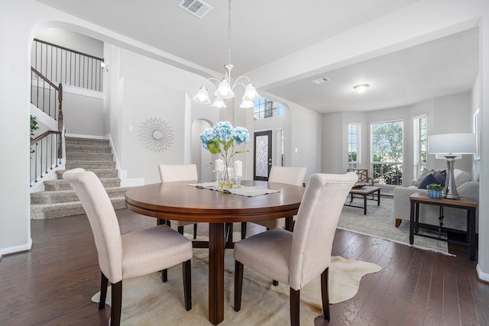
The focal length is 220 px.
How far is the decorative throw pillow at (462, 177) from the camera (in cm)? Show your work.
Edge pixels: (457, 168), (457, 188)
Actual size: about 26.7 cm
Size in the image = 188 - 168 = 20 px
Depth = focal length * actual size / size in the image = 220 * 26.7 / 20 = 293.7 cm
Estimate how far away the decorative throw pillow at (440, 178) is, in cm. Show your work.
Edge pixels: (442, 170), (442, 187)
Actual size: about 23.6 cm
Size in the image = 187 - 170 = 17 px
Depth = focal length * actual size / size in the image = 220 * 23.6 / 17 = 305.4 cm
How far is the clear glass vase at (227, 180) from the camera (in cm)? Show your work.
Edge pixels: (226, 167), (227, 190)
Actual size: about 18.8 cm
Size in the image = sqrt((227 - 226)^2 + (190 - 167)^2) = 23 px
Depth = focal length * actual size / size in the image = 220 * 18.8 / 23 = 179.8 cm
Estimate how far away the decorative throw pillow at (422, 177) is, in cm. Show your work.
Edge pixels: (428, 169), (414, 185)
Actual size: about 38.0 cm
Size in the image = sqrt((428 - 414)^2 + (185 - 169)^2) = 21 px
Depth = focal length * actual size / size in the image = 220 * 38.0 / 21 = 398.1 cm
